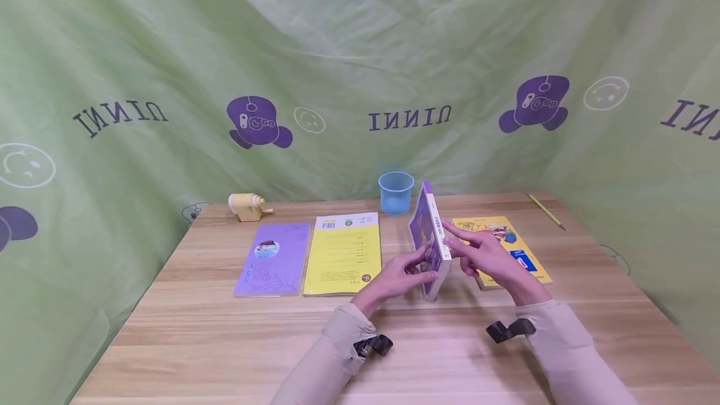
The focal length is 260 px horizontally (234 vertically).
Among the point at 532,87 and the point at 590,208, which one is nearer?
the point at 532,87

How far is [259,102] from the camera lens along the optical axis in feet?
1.80

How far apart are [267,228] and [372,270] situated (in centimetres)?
30.2

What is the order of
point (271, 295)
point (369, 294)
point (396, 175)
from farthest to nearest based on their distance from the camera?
point (396, 175) > point (271, 295) > point (369, 294)

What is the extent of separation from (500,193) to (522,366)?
0.48m

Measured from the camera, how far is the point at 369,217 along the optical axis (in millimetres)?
670

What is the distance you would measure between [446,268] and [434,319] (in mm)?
137

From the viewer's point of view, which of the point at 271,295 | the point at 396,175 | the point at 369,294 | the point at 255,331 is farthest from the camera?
the point at 396,175

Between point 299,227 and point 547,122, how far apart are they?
650 millimetres

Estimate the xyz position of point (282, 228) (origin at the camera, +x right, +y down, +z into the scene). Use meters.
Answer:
(-0.203, 0.072, 0.674)

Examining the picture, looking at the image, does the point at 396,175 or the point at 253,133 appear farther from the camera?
the point at 396,175

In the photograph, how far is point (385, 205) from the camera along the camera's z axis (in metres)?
0.72

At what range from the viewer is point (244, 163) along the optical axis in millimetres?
671

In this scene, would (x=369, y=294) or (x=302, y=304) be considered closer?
(x=369, y=294)

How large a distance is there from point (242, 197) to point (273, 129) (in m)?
0.21

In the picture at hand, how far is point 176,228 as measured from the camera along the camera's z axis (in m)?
0.72

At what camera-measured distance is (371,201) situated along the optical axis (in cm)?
74.9

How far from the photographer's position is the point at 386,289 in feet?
1.38

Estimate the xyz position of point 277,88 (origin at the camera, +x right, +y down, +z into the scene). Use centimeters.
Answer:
(-16.3, -24.5, 50.8)

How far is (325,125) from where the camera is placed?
567 mm

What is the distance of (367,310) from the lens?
414 mm

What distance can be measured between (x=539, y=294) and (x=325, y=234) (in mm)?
442

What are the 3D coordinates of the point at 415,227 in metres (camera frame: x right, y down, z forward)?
(0.131, 0.066, 0.627)
